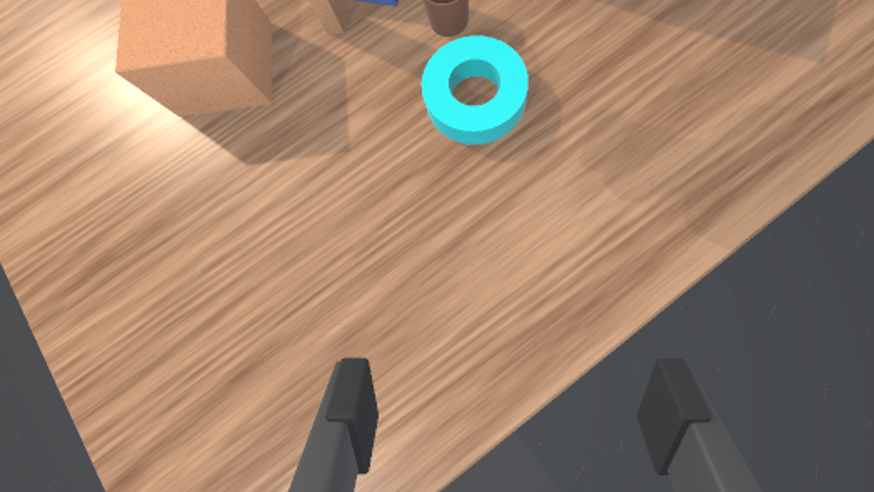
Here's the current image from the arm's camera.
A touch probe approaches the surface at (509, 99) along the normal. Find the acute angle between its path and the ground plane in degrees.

90

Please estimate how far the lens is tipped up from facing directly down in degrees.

14

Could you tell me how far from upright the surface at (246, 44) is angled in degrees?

0

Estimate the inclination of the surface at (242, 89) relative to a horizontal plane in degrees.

90

